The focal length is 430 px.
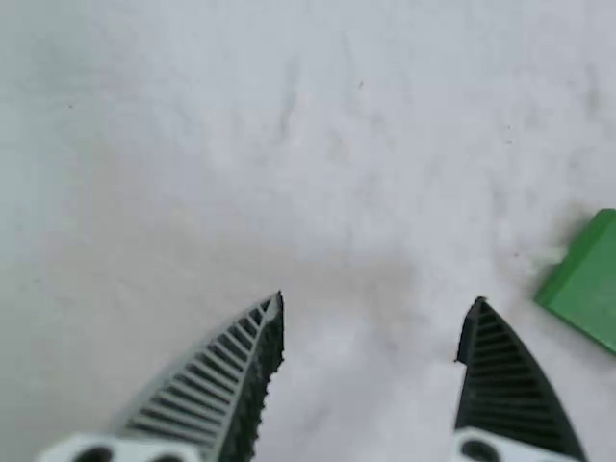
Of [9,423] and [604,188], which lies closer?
[604,188]

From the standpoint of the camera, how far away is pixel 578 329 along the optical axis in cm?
13.0

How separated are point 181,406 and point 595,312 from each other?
11.7 cm

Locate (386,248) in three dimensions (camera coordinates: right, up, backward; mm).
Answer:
(26, -5, -141)

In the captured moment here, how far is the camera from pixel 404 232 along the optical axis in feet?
0.460

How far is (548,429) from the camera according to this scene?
0.081 metres

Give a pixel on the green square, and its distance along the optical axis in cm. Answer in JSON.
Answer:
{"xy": [587, 283], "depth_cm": 12.8}

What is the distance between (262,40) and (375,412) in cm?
12.8

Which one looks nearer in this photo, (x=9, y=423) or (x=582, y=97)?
(x=582, y=97)

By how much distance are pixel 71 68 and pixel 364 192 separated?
11.2 cm

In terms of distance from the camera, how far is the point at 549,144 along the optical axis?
13.4cm

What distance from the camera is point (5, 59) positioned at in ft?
0.516

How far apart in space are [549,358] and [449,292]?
0.036m

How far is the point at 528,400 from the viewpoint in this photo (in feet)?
0.287

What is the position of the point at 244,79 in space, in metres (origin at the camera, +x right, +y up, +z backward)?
(-0.021, 0.051, -0.146)

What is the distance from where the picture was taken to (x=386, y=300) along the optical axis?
0.464 feet

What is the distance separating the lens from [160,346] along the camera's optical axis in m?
0.152
